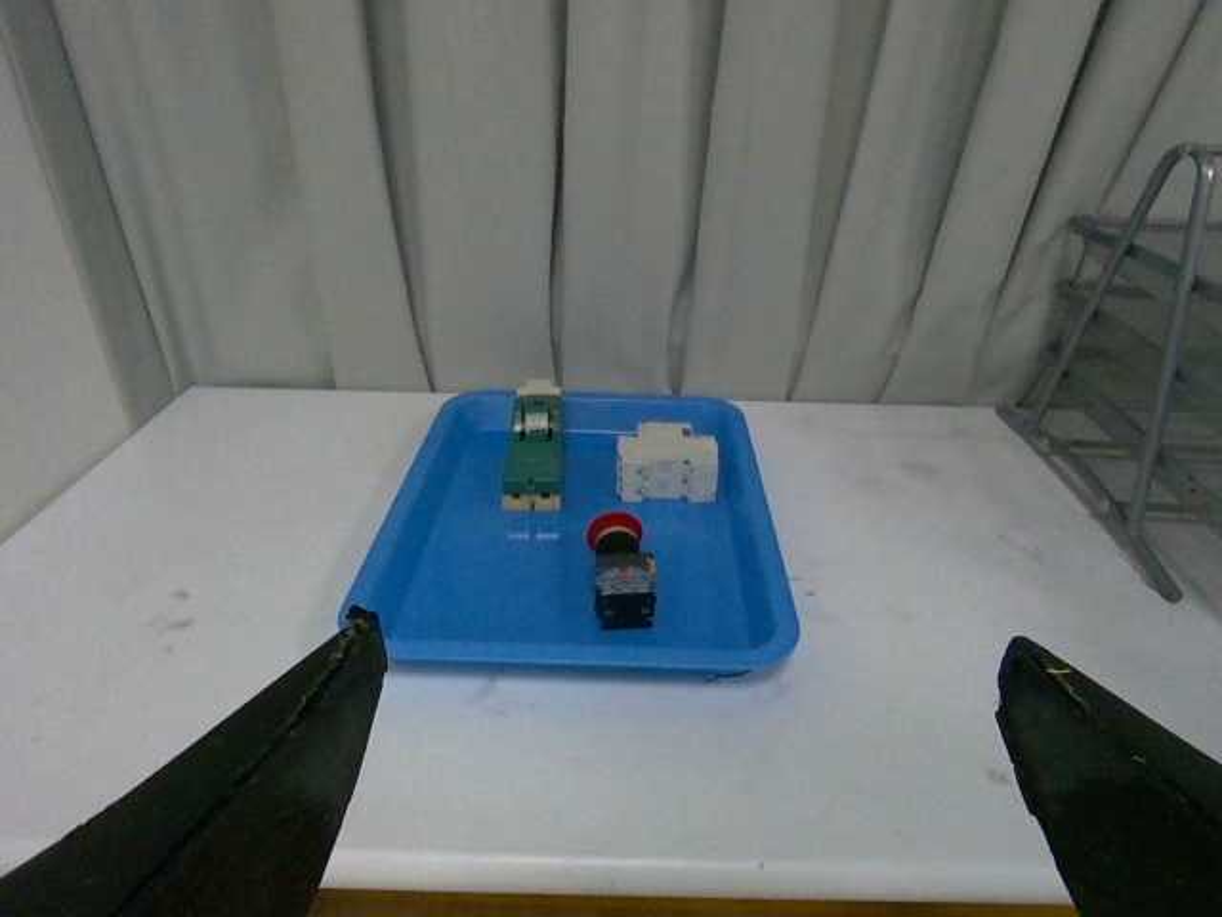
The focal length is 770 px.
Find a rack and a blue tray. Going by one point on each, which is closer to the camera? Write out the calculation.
Rack: pixel (1121, 409), depth ≈ 59.2 cm
Blue tray: pixel (472, 581), depth ≈ 50.8 cm
Compare the depths: 50.8 < 59.2
Closer: blue tray
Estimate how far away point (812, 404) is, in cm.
74.2
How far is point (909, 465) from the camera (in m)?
0.645
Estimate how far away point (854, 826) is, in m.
0.359
